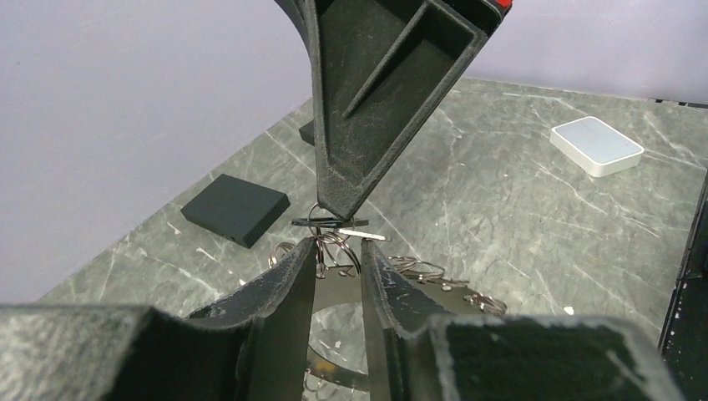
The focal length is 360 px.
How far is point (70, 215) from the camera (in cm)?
55.7
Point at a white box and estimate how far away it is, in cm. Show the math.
Pixel: (597, 145)
Edges: (559, 125), (629, 168)
Size in the image = √((629 - 559)² + (168 - 125)²) = 82 px
Real size ≈ 11.1 cm
Depth = focal length · real size / size in the image = 360 · 11.1 / 82 = 48.7 cm
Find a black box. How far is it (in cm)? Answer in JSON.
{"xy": [235, 209], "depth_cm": 56.3}
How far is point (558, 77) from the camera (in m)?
0.692
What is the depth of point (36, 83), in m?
0.482
